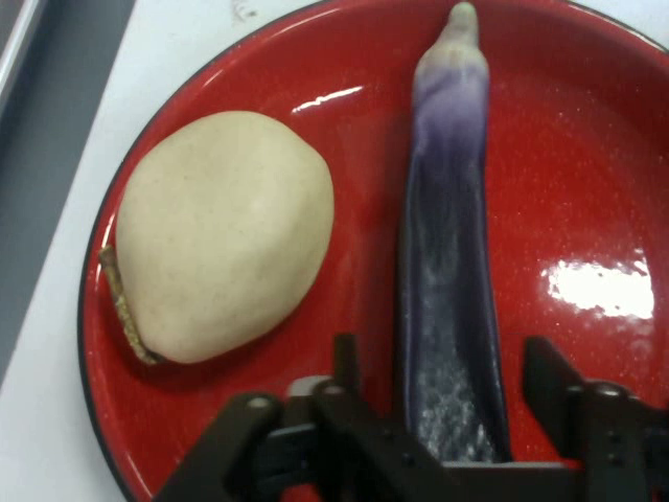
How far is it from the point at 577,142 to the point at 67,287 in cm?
21.7

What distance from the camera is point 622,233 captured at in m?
0.24

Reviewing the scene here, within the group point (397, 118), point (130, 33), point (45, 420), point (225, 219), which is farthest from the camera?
point (130, 33)

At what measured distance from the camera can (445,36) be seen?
0.25 meters

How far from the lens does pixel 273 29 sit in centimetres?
25.1

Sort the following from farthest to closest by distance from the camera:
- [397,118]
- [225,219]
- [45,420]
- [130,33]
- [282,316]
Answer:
[130,33] → [397,118] → [45,420] → [282,316] → [225,219]

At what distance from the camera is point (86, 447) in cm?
23.7

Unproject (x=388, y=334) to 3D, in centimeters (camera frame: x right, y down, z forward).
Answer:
(2.0, 3.2, 23.9)

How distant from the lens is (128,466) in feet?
0.65

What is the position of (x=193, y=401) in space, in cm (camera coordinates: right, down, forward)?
(-5.1, 5.4, 22.8)

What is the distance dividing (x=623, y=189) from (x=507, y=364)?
0.274ft

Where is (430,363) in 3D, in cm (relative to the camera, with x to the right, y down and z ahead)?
(3.1, 3.7, 20.6)

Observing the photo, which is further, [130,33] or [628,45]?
[130,33]

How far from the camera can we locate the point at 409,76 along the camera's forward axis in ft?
0.90

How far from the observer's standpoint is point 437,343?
0.21 meters

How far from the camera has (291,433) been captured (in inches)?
5.02

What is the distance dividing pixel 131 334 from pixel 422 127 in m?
0.13

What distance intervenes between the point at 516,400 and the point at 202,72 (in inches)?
6.68

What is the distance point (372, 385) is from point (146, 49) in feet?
0.63

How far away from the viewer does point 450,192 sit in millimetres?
226

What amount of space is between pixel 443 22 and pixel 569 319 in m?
0.13

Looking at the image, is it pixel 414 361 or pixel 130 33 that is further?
pixel 130 33

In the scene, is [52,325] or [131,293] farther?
[52,325]
